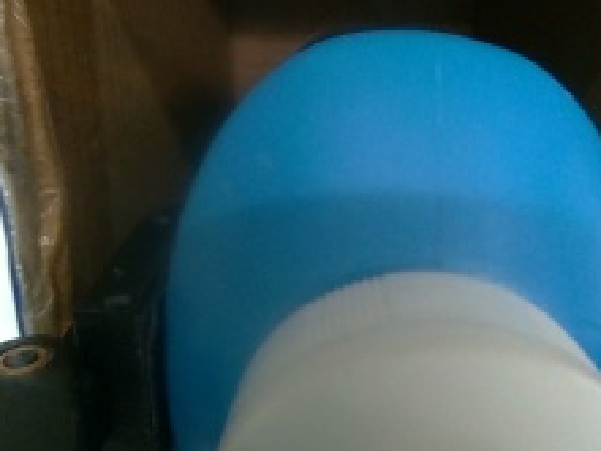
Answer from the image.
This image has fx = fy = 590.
**Seen from the camera, which is farther off, the broad white cap at (450, 422) or the blue bottle at (401, 207)?**
blue bottle

**Taking 1.7 inches as the threshold, is the surface at (409, 110) beyond it from the camera? Answer yes or no.**
Yes.

**How far is the surface at (392, 357) from me, looking through this camera in inches?**
2.1

**Is the surface at (286, 398) more than 4 inches from where the picture was taken? Answer yes or no.**
No.

**What's the spatial distance between the blue bottle at (401, 207) and the broad white cap at (450, 422) in inches?**
1.1

**Say the depth of the surface at (131, 395). Answer in inches.**
3.0

**In the actual world, the surface at (131, 395) is how far from the surface at (14, 129) in inches?**
1.4

**Range to the surface at (142, 389) in inches?**
3.0

